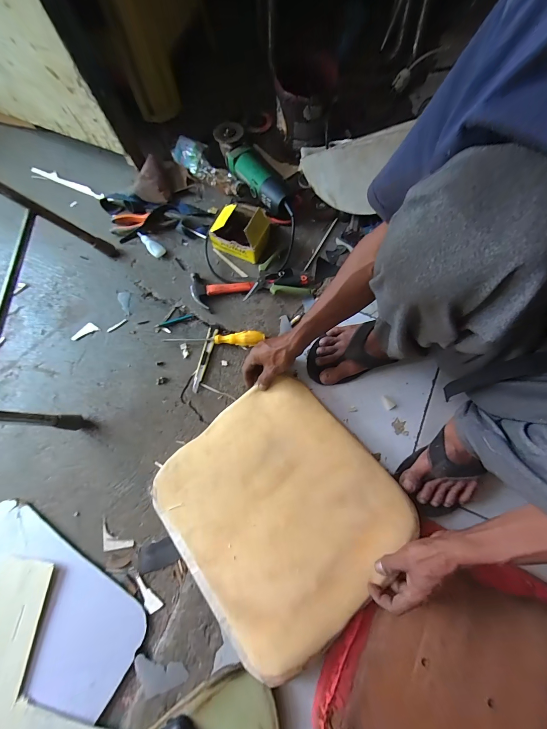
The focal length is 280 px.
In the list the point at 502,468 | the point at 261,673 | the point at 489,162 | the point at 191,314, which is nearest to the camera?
the point at 489,162

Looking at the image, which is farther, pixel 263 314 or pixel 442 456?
pixel 263 314

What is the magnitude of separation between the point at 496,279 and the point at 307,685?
0.667 m

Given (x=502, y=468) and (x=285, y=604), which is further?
(x=285, y=604)

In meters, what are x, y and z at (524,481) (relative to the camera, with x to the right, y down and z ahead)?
(0.268, 0.125, 0.303)

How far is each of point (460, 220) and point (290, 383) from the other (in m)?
0.416

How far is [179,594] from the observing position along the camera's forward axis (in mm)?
497

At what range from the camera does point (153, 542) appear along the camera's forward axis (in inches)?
20.58

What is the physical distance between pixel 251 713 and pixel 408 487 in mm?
415

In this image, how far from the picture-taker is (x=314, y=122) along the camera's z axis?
656 millimetres

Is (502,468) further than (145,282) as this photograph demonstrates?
No

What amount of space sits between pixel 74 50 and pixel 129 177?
332mm

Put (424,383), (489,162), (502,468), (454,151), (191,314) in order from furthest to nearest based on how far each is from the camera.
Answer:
(191,314) → (424,383) → (502,468) → (454,151) → (489,162)

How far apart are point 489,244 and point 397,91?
95.1cm

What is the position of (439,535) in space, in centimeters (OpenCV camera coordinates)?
(24.1, 24.8, 41.2)

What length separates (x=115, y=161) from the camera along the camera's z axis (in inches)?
27.66

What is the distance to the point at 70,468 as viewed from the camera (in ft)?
1.813

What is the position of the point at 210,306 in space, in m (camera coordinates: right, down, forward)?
(-0.141, -0.129, 0.639)

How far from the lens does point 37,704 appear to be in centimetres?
44.4

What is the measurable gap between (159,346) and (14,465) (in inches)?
14.08

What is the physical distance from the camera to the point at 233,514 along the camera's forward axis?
1.634ft

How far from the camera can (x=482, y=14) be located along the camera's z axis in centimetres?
84.1

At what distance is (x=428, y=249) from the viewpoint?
0.189 meters
